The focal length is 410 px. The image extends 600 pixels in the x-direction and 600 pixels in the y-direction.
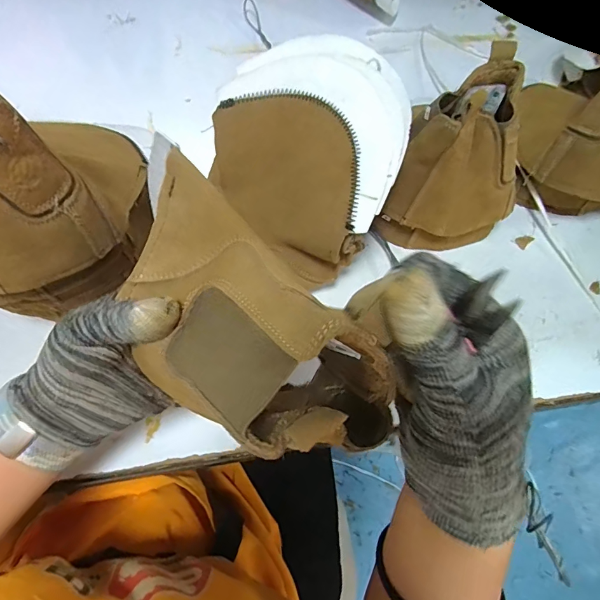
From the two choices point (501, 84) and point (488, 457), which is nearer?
point (488, 457)

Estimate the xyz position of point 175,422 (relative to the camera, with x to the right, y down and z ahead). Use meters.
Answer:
(-0.114, 0.113, 0.374)

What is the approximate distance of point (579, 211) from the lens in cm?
51.2

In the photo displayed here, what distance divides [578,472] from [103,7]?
154.8 centimetres

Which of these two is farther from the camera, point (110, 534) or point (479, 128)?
point (110, 534)

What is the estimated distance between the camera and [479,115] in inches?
13.47

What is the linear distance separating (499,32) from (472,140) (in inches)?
20.15

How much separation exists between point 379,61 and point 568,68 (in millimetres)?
443

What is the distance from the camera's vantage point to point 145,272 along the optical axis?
0.242 metres

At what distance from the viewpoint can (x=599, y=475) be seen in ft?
3.733

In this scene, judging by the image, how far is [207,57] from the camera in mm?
632

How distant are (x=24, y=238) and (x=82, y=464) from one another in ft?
0.668

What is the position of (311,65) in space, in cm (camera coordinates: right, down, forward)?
(1.0, -20.8, 36.0)

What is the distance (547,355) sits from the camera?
425 mm

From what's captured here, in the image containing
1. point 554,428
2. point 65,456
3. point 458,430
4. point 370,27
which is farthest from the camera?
point 554,428

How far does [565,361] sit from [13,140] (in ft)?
1.662

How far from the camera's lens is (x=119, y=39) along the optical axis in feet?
2.090

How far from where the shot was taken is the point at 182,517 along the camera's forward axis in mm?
424

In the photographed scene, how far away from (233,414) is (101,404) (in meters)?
0.117

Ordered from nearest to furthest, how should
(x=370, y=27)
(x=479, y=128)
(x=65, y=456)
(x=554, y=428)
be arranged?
1. (x=65, y=456)
2. (x=479, y=128)
3. (x=370, y=27)
4. (x=554, y=428)

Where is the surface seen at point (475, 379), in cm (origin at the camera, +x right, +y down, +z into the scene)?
(7.1, 3.2, 16.4)

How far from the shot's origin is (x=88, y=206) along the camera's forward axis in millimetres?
300

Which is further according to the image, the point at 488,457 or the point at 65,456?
the point at 65,456
